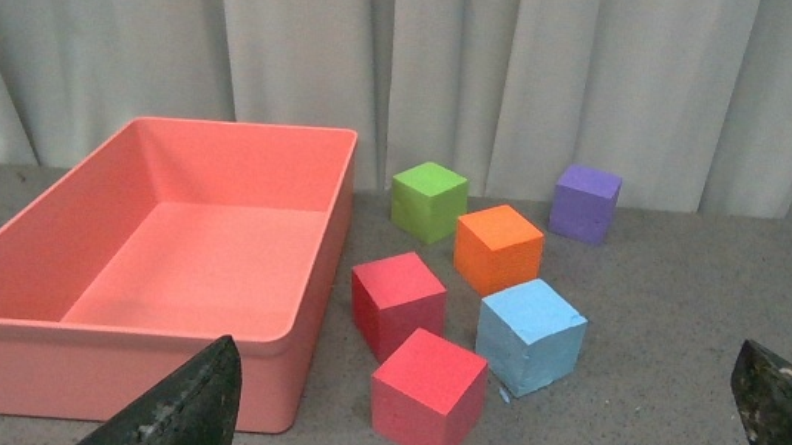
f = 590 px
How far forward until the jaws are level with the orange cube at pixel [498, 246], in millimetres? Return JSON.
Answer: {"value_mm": 386}
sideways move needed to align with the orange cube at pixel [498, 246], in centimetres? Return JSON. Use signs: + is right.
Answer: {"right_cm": 5.5}
